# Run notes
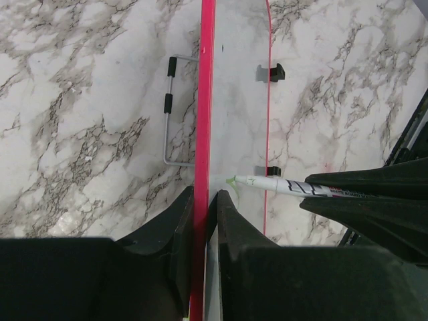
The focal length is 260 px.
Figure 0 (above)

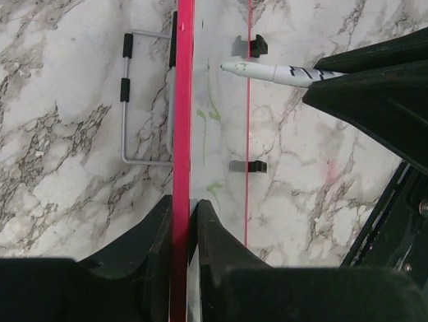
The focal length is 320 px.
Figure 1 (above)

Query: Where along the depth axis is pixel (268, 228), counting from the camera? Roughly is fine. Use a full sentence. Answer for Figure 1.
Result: Judging by eye, pixel (268, 228) is 42 centimetres from the camera.
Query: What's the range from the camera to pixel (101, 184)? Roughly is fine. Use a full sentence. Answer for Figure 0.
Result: Pixel (101, 184) is at a depth of 33 centimetres.
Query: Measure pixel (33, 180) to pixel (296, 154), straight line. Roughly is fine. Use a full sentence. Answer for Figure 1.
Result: The segment joining pixel (33, 180) and pixel (296, 154) has a length of 32 centimetres.
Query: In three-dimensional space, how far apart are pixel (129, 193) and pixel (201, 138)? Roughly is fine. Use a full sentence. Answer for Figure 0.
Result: A string stretched from pixel (129, 193) to pixel (201, 138) would measure 25 centimetres.
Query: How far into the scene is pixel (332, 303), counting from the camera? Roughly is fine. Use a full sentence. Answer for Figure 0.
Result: The estimated depth of pixel (332, 303) from the camera is 3 centimetres.
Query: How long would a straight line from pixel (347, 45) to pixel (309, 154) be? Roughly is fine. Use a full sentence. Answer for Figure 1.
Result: Going straight from pixel (347, 45) to pixel (309, 154) covers 18 centimetres.
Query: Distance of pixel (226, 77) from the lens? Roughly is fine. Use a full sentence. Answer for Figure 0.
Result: The range from the camera to pixel (226, 77) is 16 centimetres.
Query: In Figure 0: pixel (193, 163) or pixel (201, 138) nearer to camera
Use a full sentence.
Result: Pixel (193, 163) and pixel (201, 138) differ in depth, and the closer of them is pixel (201, 138).
